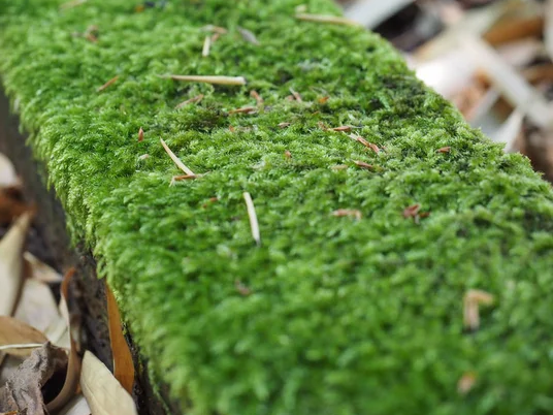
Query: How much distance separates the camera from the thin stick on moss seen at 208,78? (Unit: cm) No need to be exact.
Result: About 31 cm.
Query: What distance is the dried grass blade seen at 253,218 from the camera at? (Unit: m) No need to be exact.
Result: Looks like 0.26 m.
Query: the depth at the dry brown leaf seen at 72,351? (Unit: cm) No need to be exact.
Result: About 29 cm from the camera.
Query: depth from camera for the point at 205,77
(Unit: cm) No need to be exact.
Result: About 31 cm from the camera.
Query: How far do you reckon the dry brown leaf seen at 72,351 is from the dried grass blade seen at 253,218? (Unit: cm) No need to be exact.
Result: I'd say 8 cm.
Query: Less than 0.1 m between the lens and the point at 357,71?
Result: no
